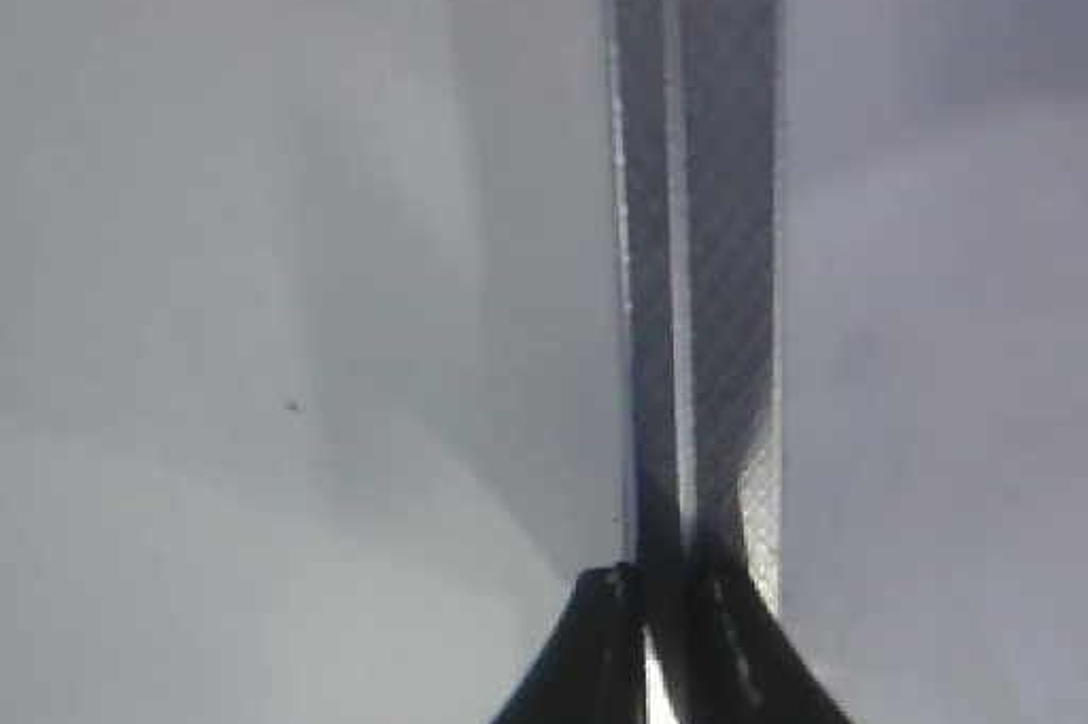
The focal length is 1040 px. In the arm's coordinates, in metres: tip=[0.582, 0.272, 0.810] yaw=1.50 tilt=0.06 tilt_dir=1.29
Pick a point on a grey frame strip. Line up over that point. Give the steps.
Grey frame strip: at (702, 217)
Going straight down, the gripper lands at: (669, 678)
Error right in the image ≈ 0.003 m
Error up in the image ≈ 0.054 m
Image right, in the arm's axes = (cos(yaw), sin(yaw)) = (cos(1.50), sin(1.50)) = (0.071, 0.997)
Image up, in the arm's axes = (-sin(yaw), cos(yaw)) = (-0.997, 0.071)
Move = error right × image right + error up × image up = 0.003 × (0.071, 0.997) + 0.054 × (-0.997, 0.071) = (-0.054, 0.007) m
Target = tip + move = (0.582, 0.272) + (-0.054, 0.007) = (0.528, 0.279) m
Distance to move = √((-0.054)² + 0.007²) = 0.054 m
Lined up already (within 0.02 m)? 0.054 ≥ 0.02, so no
